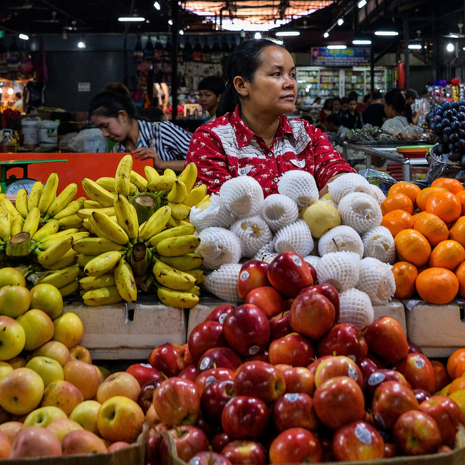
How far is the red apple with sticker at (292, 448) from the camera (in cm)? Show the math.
Opposite edges: (269, 449), (322, 449)
Physical size ~ 11.4 cm
Apparent size = 322 - 269 = 53 px
Focal length ~ 720 px
Depth = focal length * physical size / apparent size = 720 * 11.4 / 53 = 154.9 cm
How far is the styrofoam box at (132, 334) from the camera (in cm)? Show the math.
Opposite edges: (64, 311), (184, 311)
Physical size ~ 38.5 cm
Apparent size = 184 - 64 = 120 px
Depth = focal length * physical size / apparent size = 720 * 38.5 / 120 = 231.0 cm
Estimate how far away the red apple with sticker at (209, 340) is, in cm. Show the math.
Opposite edges: (188, 349), (223, 328)
Physical size ~ 11.1 cm
Apparent size = sqrt((223 - 188)**2 + (349 - 328)**2) = 41 px
Depth = focal length * physical size / apparent size = 720 * 11.1 / 41 = 194.9 cm
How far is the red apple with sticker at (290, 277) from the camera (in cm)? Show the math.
Opposite edges: (277, 255), (311, 285)
Physical size ~ 13.1 cm
Apparent size = sqrt((311 - 277)**2 + (285 - 255)**2) = 45 px
Depth = focal length * physical size / apparent size = 720 * 13.1 / 45 = 209.6 cm
